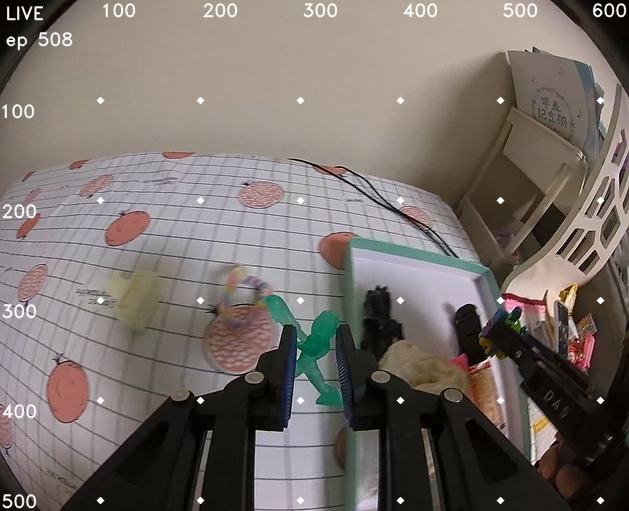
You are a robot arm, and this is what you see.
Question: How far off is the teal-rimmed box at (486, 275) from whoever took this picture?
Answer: The distance from the camera to the teal-rimmed box at (486, 275) is 29.6cm.

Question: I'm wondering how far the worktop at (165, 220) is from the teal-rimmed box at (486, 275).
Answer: The actual distance between the teal-rimmed box at (486, 275) and the worktop at (165, 220) is close to 45.6cm.

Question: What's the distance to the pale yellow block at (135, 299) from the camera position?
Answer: The pale yellow block at (135, 299) lies at roughly 16.5cm from the camera.

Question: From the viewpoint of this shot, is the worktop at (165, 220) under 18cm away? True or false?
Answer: False

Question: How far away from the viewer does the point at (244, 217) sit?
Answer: The depth of the point at (244, 217) is 29.5cm.

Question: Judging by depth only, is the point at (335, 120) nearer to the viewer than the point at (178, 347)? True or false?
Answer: False

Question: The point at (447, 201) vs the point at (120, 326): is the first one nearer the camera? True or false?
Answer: False

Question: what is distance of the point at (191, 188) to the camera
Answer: Seen from the camera, the point at (191, 188) lies at a depth of 31.2cm.

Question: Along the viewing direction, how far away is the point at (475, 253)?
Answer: The distance from the camera to the point at (475, 253) comes out to 37.0cm.

